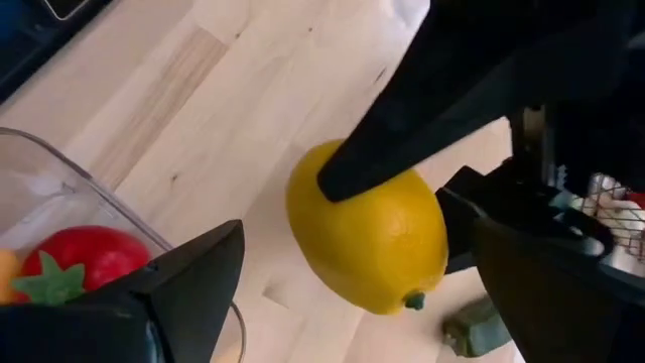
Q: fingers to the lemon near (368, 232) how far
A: 11 millimetres.
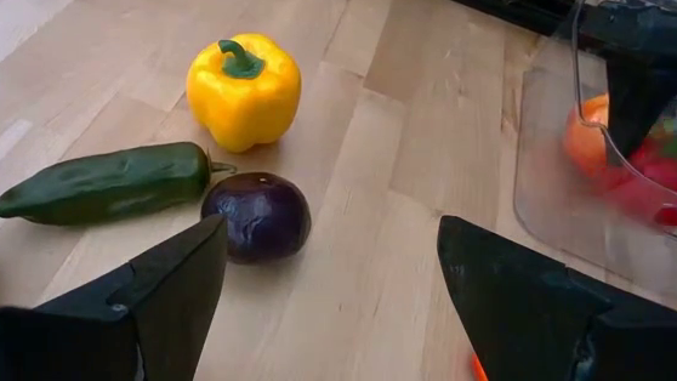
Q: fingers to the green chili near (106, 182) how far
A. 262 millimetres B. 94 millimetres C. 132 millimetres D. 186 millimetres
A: D.
